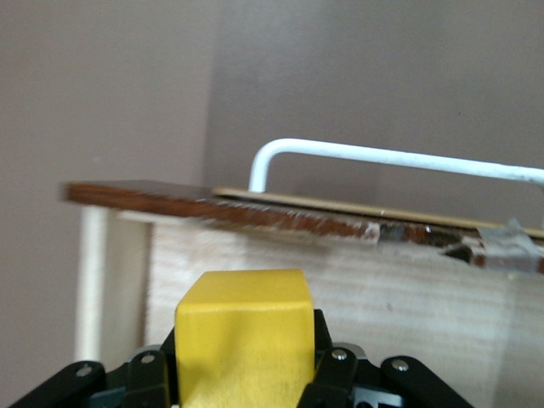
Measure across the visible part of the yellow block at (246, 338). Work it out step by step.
Physical size ≈ 4.7 cm
Endpoints: (175, 338), (313, 338)
Size in the image = 313 - 175 = 138 px
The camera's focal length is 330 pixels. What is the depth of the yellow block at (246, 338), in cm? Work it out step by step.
Depth = focal length × physical size / size in the image = 330 × 4.7 / 138 = 11.2 cm
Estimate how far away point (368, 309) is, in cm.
21.0
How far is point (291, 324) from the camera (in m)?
0.111
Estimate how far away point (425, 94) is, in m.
0.297
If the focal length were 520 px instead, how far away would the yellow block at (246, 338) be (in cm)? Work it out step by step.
Depth = focal length × physical size / size in the image = 520 × 4.7 / 138 = 17.7 cm
